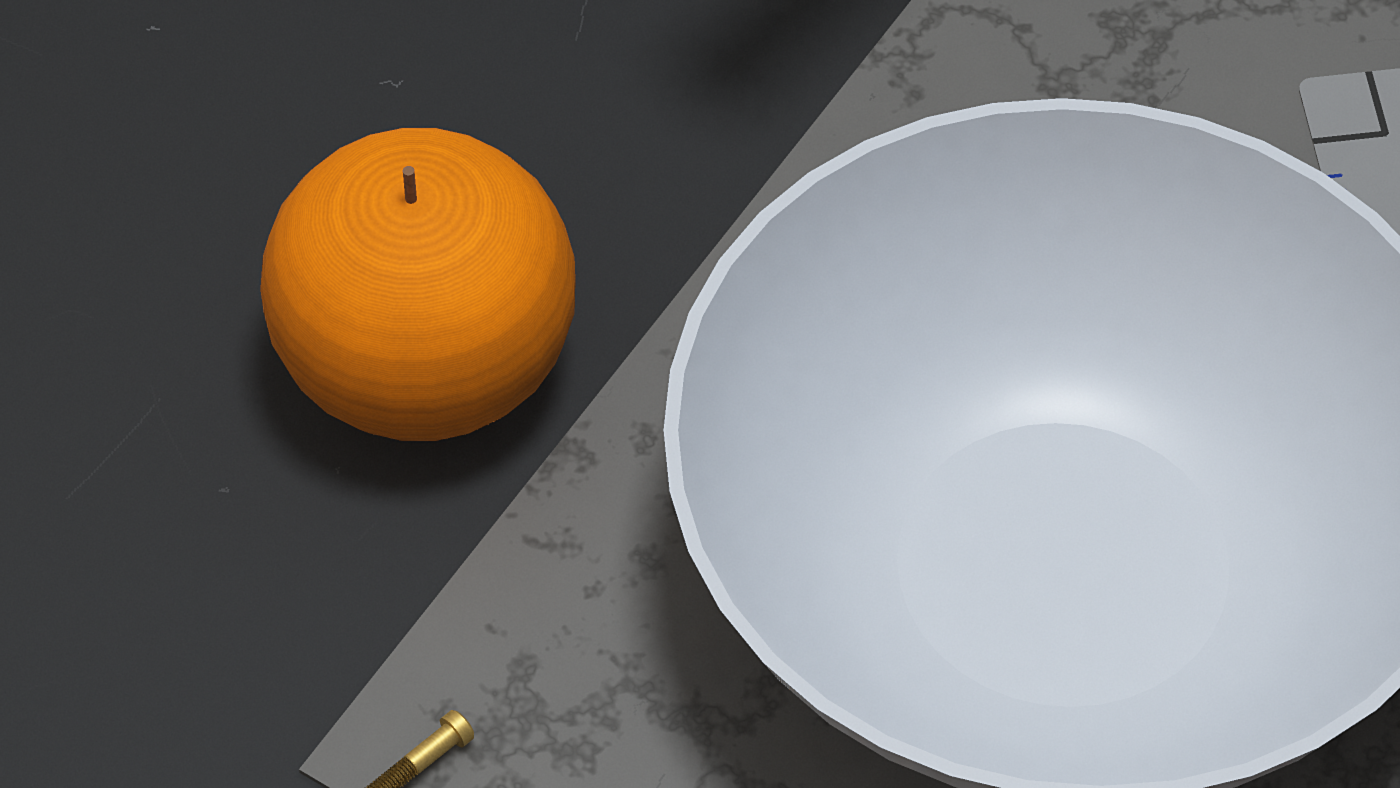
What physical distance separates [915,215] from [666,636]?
107mm

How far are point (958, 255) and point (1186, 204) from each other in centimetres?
5.1

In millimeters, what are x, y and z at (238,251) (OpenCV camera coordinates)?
(-106, -33, 996)

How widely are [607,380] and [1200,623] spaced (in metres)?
0.145

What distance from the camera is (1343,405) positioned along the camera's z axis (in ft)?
3.091

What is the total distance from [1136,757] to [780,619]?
8.0 cm

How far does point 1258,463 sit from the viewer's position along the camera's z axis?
3.127 ft

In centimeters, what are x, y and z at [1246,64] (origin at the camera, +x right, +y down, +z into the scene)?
(12.9, -7.8, 102.5)

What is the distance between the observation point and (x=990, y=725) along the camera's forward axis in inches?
36.19

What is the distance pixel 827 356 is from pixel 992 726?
0.091 meters

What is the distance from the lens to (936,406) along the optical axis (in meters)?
0.963

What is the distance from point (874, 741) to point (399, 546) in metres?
0.141

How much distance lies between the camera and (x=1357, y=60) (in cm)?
102.5

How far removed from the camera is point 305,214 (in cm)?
93.2

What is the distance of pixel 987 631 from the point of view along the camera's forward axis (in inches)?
36.78

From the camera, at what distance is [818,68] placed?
1.026 m

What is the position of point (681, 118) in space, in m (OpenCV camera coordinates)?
(-0.004, -0.064, 1.017)

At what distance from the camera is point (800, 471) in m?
0.942
